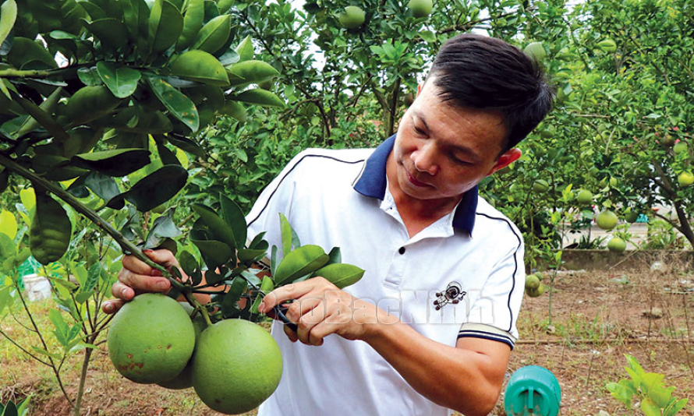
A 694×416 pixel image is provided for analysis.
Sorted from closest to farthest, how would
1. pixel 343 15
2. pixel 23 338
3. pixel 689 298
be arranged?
pixel 343 15, pixel 23 338, pixel 689 298

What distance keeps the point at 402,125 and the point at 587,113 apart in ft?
8.41

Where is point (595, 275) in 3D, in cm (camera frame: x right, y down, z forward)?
(306, 83, 720)

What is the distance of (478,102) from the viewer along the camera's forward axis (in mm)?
1297

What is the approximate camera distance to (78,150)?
76 centimetres

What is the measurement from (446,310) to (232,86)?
3.13ft

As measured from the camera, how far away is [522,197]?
132 inches

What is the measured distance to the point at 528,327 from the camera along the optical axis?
477 centimetres

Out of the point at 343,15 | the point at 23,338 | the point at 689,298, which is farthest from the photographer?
the point at 689,298

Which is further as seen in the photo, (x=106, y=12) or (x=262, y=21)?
(x=262, y=21)

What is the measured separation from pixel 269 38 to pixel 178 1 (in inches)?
73.2

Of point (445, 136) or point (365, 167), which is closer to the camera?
point (445, 136)

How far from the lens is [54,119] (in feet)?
2.31

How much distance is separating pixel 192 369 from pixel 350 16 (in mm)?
1793

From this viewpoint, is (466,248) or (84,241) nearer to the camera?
(466,248)

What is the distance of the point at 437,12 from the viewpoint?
284 centimetres

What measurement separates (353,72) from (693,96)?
2890 mm

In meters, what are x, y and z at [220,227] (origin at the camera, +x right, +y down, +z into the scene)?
(-0.18, 0.03, 0.82)

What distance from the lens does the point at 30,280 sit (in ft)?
19.0

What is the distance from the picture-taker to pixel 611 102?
11.5ft

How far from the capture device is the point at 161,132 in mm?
767

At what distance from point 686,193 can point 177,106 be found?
4406 mm

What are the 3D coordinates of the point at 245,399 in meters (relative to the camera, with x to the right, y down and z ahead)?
(-0.14, 0.26, 0.81)
